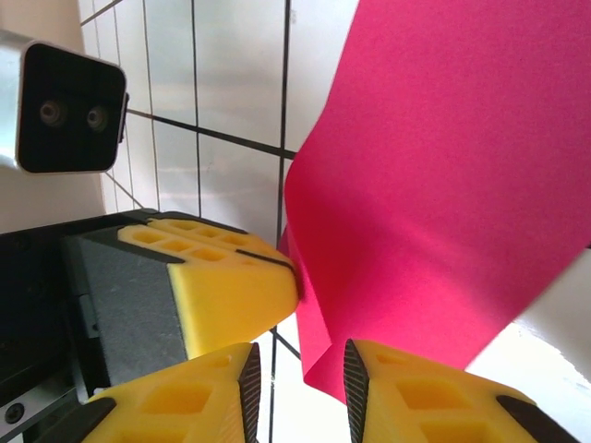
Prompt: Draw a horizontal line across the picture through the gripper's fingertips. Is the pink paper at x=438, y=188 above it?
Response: Yes.

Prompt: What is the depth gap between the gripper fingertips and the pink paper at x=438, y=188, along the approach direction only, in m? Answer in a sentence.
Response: The gripper's remaining advance to be level with the pink paper at x=438, y=188 is 0.034 m.

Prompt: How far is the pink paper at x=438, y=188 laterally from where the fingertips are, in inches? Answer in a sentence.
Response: To line the gripper up with the pink paper at x=438, y=188, it needs to move 1.6 in to the right.

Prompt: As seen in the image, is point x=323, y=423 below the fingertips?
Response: Yes.

